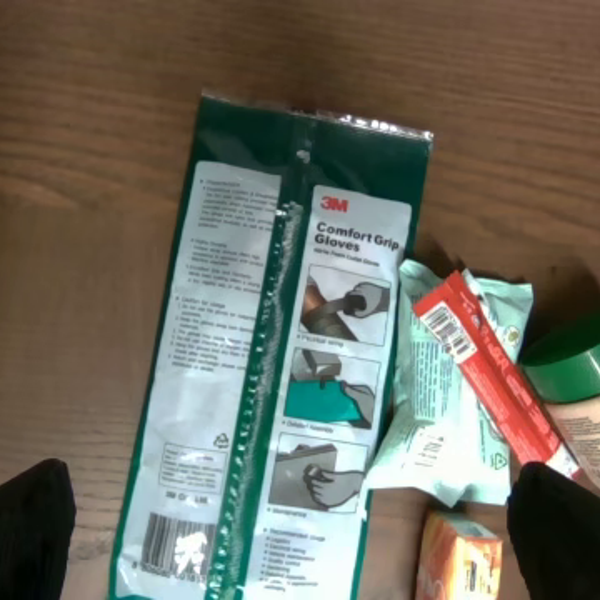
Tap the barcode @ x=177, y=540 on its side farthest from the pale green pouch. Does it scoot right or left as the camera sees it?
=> Right
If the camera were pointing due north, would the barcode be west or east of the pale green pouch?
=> West
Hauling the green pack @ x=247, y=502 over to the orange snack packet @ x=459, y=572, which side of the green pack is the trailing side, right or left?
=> Left
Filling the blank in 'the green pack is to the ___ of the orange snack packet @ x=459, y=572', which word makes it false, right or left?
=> Right
